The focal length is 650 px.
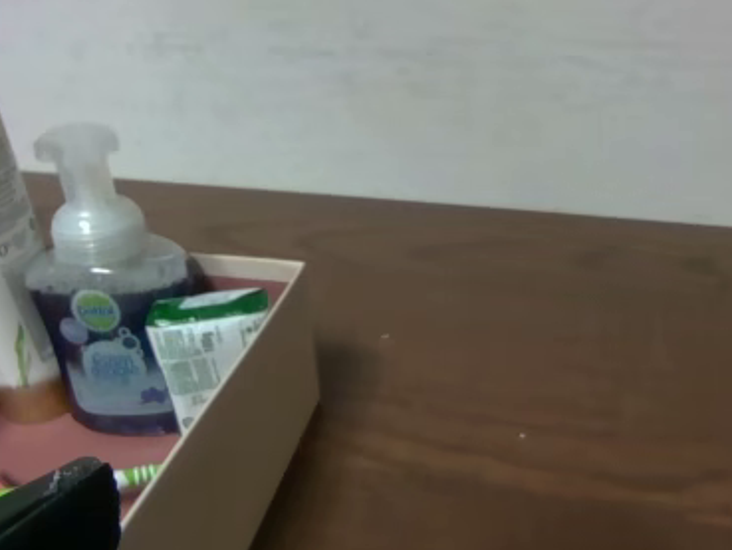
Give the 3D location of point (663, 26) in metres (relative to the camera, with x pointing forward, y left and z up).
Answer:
(0.489, -0.235, 0.196)

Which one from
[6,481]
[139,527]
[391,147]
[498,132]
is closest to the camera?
[139,527]

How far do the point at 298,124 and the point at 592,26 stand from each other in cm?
28.4

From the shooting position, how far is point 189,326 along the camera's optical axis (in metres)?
0.30

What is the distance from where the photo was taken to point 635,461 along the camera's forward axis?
12.68 inches

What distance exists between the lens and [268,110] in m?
0.64

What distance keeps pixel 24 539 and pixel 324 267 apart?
0.45 meters

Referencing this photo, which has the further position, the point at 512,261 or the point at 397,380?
the point at 512,261

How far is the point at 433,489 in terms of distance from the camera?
0.32 meters

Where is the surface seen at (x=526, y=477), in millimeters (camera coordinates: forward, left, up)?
(319, -82, -103)

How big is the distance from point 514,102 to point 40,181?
517 millimetres

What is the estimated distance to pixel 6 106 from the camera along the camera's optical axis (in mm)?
742

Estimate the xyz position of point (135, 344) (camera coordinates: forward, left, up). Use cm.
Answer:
(32.9, 11.3, -3.5)

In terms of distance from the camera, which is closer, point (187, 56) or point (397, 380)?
point (397, 380)

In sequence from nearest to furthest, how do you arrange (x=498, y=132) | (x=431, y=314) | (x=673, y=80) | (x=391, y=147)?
(x=431, y=314)
(x=673, y=80)
(x=498, y=132)
(x=391, y=147)

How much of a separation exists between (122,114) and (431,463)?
0.54 m

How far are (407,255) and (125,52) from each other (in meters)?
0.36

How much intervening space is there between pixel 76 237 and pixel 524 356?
265mm

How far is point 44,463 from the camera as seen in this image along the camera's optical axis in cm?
35.1

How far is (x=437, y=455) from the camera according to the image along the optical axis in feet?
1.10

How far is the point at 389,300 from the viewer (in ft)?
1.56

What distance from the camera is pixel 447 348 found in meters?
0.42
